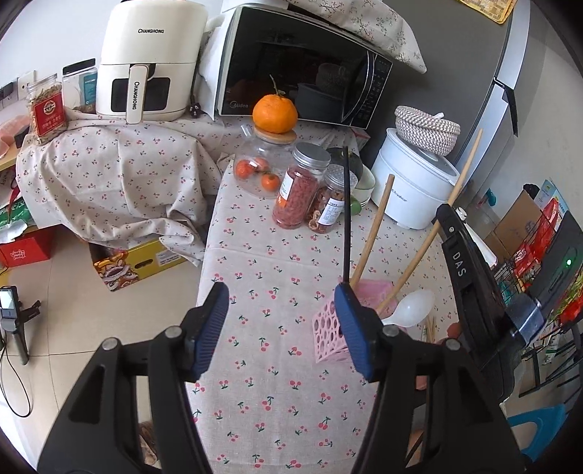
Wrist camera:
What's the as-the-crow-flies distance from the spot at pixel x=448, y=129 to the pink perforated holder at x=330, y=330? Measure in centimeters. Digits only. 47.1
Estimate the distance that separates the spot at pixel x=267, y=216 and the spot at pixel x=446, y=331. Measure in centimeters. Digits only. 42.2
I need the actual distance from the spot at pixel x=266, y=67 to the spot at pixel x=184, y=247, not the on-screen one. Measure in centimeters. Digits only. 47.0
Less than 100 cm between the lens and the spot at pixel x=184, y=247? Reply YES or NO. YES.
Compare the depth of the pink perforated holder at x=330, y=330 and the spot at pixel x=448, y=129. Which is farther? spot at pixel x=448, y=129
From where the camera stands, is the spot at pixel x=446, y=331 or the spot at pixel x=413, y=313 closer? spot at pixel x=413, y=313
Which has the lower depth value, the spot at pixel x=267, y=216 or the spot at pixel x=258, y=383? spot at pixel x=258, y=383
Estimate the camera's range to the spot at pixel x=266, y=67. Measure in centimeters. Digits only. 36.1
